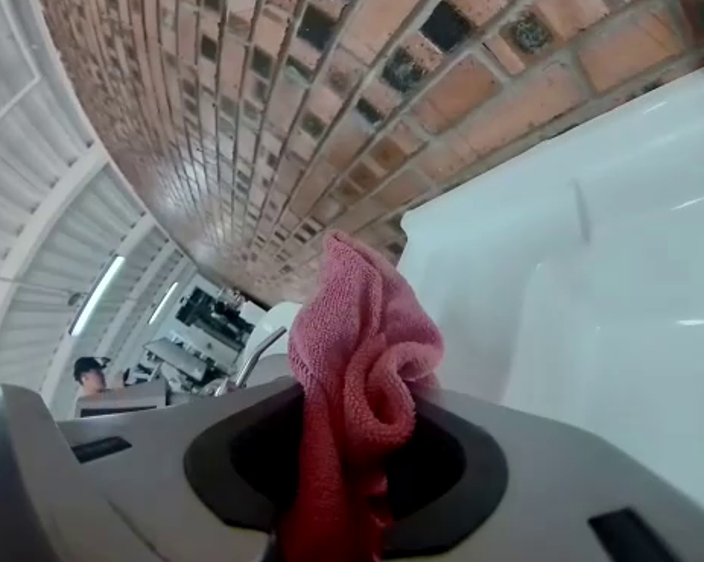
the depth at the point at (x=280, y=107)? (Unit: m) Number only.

0.328

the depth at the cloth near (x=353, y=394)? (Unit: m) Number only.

0.089

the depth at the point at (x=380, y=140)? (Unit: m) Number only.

0.315

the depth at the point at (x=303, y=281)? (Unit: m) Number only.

1.264

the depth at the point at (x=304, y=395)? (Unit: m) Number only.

0.095

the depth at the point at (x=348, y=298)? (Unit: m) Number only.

0.106

